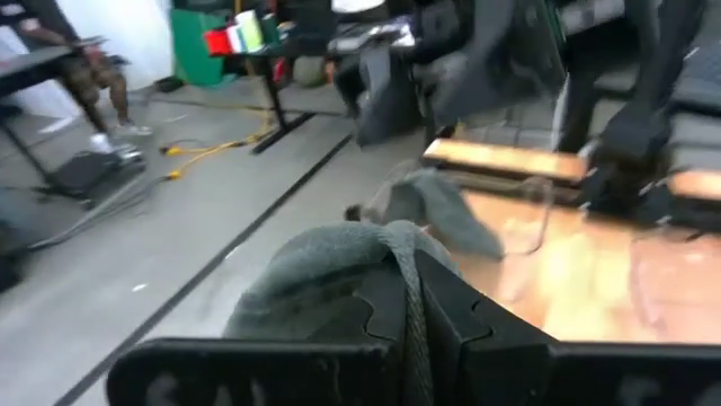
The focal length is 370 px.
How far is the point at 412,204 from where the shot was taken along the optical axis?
0.48 metres

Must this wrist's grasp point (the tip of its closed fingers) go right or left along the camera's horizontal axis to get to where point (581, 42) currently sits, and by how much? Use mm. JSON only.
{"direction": "right", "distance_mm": 107}

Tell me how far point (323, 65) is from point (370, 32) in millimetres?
2251

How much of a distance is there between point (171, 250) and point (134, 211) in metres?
0.73

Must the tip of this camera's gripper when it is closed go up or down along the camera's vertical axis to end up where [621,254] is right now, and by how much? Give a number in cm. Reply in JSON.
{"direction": "down", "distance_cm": 5.3}

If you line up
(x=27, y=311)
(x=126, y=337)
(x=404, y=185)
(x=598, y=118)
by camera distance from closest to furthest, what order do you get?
(x=404, y=185) < (x=598, y=118) < (x=126, y=337) < (x=27, y=311)

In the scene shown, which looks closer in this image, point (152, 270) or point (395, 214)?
point (395, 214)

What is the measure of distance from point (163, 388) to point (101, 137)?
12.563 feet

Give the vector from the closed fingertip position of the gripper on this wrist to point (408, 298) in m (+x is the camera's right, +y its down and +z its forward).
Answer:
(0.000, 0.001, -0.028)

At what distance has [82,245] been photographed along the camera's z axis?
2372mm

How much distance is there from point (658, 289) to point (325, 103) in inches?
146.57

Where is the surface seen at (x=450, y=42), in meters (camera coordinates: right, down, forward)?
(0.055, -0.106, 0.233)

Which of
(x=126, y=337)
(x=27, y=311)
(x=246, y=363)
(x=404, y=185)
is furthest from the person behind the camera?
(x=27, y=311)

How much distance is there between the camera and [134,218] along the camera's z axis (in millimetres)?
2568

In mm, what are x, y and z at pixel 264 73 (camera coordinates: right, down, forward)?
(-853, -1133, 3104)

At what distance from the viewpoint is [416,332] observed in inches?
3.08

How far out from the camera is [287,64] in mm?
4585

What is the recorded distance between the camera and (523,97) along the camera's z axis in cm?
19.0

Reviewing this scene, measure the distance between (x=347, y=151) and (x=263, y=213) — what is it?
906mm

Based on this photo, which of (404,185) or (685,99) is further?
(685,99)

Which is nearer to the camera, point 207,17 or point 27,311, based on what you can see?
point 27,311

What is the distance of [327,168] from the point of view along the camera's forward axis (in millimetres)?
2770

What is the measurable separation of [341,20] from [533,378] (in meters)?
2.86

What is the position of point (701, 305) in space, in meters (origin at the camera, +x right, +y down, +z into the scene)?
(0.434, 0.126, 0.464)

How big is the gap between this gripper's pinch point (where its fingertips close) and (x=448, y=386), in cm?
5.0

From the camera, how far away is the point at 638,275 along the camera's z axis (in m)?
0.51

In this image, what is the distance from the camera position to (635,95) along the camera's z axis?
513 mm
